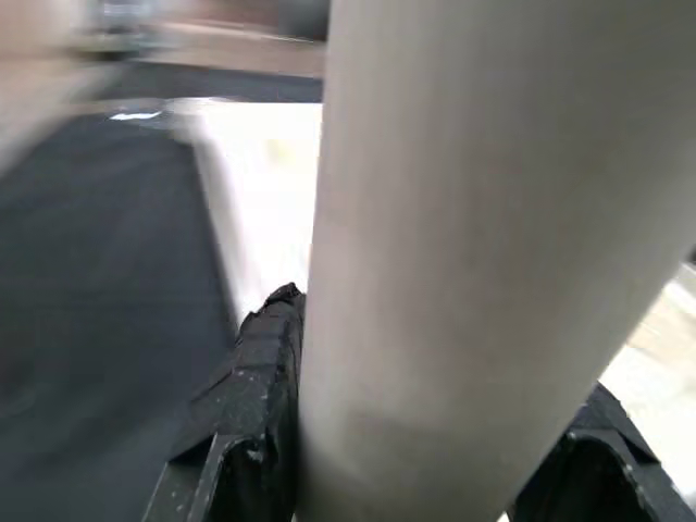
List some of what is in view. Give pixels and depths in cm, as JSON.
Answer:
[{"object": "leg", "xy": [468, 219], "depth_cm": 4.9}]

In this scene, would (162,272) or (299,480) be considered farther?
(162,272)

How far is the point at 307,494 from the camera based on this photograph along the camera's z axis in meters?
0.066

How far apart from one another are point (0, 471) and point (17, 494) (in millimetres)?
14

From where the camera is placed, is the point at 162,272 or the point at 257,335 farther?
the point at 162,272

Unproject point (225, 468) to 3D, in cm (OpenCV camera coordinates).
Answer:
(-1.6, 2.6, 5.5)

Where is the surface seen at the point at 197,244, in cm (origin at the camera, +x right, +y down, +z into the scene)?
(-10.9, -0.9, 31.5)

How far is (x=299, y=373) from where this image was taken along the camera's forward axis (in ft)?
0.228

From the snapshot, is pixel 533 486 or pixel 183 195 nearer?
pixel 533 486

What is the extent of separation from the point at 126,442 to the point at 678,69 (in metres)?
0.235

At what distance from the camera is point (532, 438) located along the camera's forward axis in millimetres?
56

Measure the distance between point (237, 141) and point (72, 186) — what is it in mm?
136

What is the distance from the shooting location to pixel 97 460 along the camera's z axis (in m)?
0.195

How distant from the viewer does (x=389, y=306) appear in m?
0.052

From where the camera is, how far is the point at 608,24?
0.134 feet

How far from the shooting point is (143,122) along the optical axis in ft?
1.478

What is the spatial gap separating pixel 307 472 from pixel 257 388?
15 millimetres

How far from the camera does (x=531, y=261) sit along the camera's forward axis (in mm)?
49
